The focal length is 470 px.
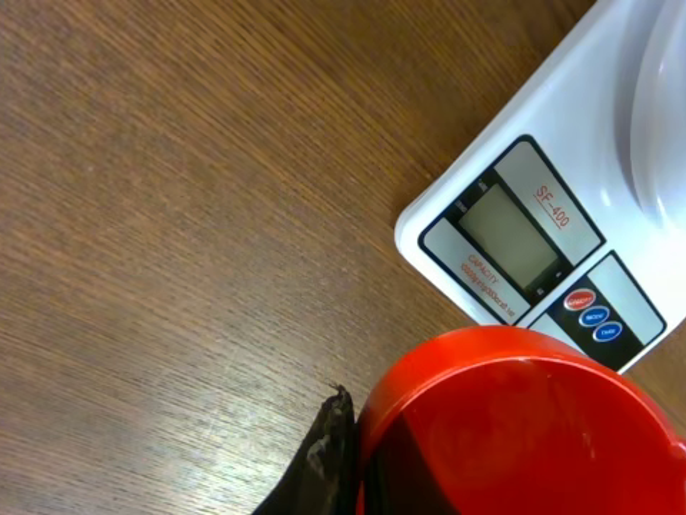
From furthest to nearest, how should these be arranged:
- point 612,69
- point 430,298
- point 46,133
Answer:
point 430,298
point 612,69
point 46,133

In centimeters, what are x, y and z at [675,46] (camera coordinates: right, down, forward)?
(11.4, -7.2, 15.1)

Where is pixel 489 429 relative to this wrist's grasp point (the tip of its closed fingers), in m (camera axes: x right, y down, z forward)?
(0.027, 0.004, 0.005)

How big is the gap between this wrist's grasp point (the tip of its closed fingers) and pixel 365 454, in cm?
2.3

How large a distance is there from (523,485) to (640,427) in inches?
1.13

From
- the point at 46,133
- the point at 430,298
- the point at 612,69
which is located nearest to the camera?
the point at 46,133

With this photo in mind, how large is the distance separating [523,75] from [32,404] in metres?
0.218

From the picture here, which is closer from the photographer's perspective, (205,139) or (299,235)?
(205,139)

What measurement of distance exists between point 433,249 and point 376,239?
23mm

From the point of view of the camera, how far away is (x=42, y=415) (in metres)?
0.169

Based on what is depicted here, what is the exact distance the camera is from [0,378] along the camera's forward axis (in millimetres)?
161

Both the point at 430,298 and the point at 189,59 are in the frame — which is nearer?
the point at 189,59

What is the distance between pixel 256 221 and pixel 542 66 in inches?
4.69

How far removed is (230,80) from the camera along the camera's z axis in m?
0.150

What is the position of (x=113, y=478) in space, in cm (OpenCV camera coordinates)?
(-9.0, 8.7, 18.6)

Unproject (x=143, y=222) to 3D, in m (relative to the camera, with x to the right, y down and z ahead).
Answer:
(-0.066, -0.012, 0.157)

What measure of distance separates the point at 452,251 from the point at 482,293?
2.6 cm

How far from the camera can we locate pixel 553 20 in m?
0.174

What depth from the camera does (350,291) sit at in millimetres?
188

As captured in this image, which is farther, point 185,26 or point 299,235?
point 299,235

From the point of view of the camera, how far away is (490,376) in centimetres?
9.6

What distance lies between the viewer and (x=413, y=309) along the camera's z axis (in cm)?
20.0

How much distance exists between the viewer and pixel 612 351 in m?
0.222

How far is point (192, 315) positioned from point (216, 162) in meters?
0.057

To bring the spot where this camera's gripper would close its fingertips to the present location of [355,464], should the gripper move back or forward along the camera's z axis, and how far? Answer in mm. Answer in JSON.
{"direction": "back", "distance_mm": 24}

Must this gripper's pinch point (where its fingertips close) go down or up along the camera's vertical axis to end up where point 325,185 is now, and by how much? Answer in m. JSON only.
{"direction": "up", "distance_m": 0.060}

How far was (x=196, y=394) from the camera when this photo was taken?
184mm
